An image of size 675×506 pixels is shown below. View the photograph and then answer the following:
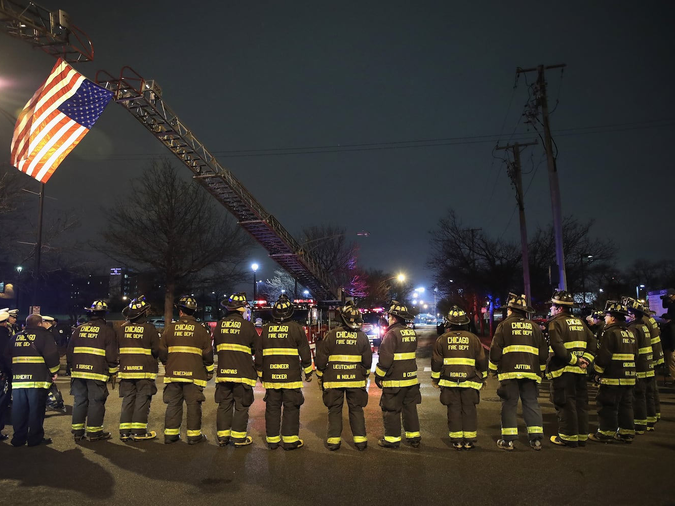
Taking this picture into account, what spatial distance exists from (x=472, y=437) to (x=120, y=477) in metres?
4.31

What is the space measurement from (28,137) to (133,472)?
869cm

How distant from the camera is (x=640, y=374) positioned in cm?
735

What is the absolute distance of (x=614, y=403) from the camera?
6.90 meters

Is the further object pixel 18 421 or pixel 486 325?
pixel 486 325

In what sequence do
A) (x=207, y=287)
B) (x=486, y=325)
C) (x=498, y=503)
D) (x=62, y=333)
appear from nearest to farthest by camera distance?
1. (x=498, y=503)
2. (x=62, y=333)
3. (x=207, y=287)
4. (x=486, y=325)

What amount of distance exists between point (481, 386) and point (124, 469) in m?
4.56

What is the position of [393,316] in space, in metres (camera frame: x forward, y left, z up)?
(7.28, -0.82, -0.93)

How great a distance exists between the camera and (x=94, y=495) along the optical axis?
16.7 feet

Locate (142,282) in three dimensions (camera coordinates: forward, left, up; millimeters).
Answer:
(42867, 16575, -2527)

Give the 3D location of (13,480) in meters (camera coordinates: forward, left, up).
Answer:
(5.61, 3.57, -2.52)

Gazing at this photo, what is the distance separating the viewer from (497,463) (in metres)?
5.93

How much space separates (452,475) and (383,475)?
77 cm

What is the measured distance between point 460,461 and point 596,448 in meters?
2.09

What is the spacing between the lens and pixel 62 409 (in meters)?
9.89

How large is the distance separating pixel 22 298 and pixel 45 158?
4844 centimetres

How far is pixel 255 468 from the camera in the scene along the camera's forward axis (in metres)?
5.88

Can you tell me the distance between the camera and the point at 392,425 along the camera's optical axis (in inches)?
261

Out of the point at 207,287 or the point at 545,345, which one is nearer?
the point at 545,345

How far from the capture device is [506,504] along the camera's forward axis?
4.68m

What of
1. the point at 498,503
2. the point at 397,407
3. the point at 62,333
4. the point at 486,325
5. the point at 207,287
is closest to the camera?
the point at 498,503

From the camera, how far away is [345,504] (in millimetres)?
4749

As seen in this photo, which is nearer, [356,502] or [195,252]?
[356,502]
